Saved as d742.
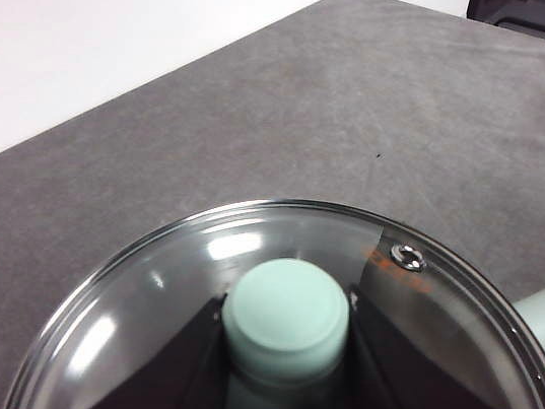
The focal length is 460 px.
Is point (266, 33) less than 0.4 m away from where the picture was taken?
No.
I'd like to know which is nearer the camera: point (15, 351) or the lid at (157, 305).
The lid at (157, 305).
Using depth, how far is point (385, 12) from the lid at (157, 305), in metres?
0.659 m.
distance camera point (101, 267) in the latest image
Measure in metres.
0.172 m.
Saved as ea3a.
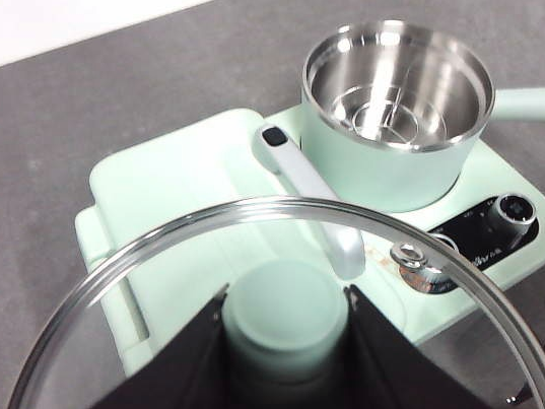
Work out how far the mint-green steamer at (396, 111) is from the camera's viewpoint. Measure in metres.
0.445 m.
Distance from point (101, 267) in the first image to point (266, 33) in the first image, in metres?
0.552 m.
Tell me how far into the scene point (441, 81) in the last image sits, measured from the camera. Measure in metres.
0.420 m.
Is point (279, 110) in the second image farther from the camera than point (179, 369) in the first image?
Yes.
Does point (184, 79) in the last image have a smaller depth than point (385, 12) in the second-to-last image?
Yes.
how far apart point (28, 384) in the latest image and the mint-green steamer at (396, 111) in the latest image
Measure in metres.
0.388 m.
